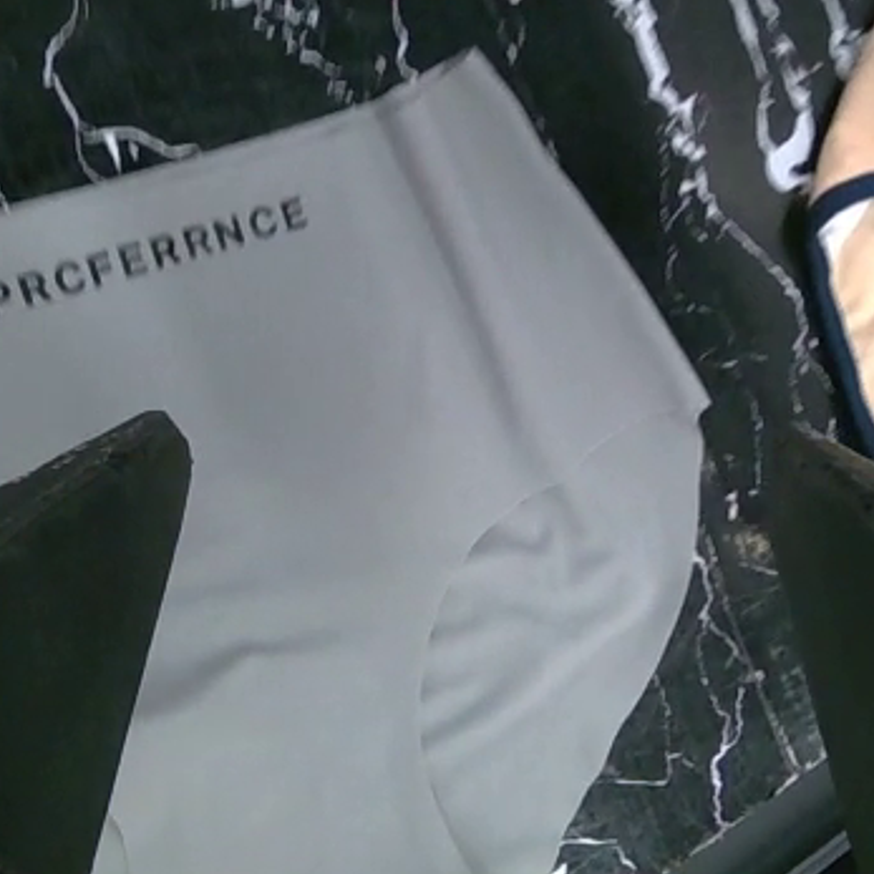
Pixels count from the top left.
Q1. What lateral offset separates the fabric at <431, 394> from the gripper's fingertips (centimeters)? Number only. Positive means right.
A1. -1.4

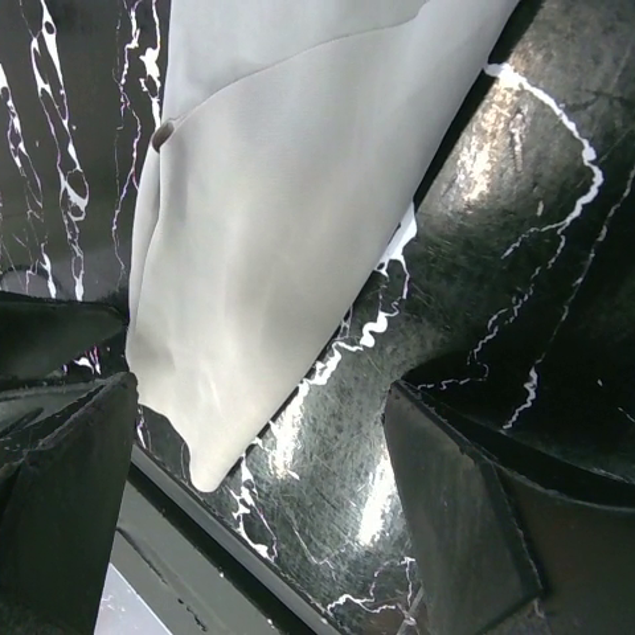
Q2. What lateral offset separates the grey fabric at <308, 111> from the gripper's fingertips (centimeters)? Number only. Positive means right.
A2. 1.3

